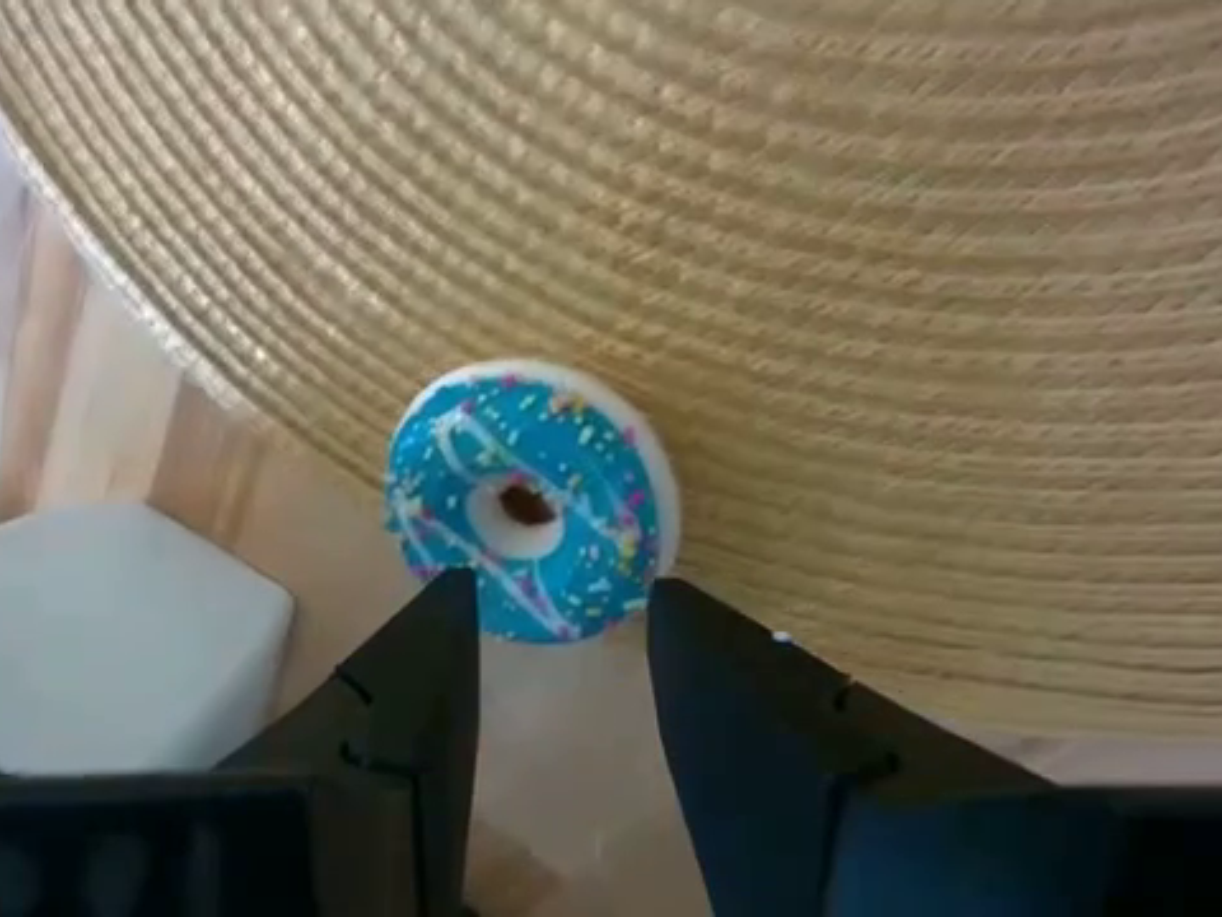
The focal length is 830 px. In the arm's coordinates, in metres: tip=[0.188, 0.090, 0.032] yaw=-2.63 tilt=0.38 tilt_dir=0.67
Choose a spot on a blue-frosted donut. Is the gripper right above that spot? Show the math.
Blue-frosted donut: at (523, 500)
Spot straight below the gripper: (603, 563)
Error right in the image ≈ -0.015 m
Error up in the image ≈ 0.005 m
Image right, in the arm's axes = (cos(yaw), sin(yaw)) = (cos(-2.63), sin(-2.63)) = (-0.872, -0.490)
Image up, in the arm's axes = (-sin(yaw), cos(yaw)) = (0.490, -0.872)
Move = error right × image right + error up × image up = -0.015 × (-0.872, -0.490) + 0.005 × (0.490, -0.872) = (0.016, 0.003) m
Goal = tip + move = (0.188, 0.090) + (0.016, 0.003) = (0.204, 0.093) m
Length of the move = √(0.016² + 0.003²) = 0.016 m
Lined up (within 0.02 m)? 0.016 < 0.02, so yes
